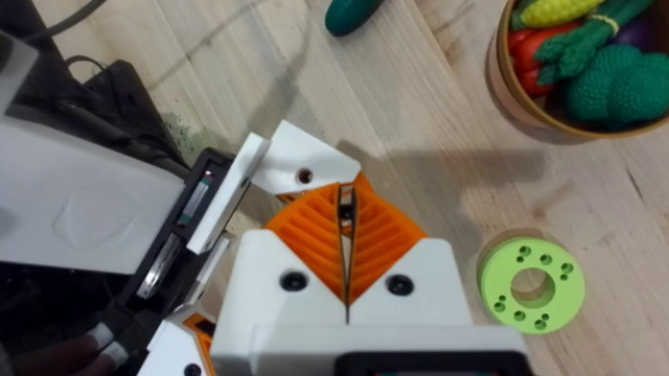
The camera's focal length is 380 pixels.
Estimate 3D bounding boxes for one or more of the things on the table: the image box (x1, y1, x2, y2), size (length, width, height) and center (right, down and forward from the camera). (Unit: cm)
- lime green ring: [479, 237, 585, 334]; [9.0, 8.5, 2.0]; [18.0, 8.8, 35.4] cm

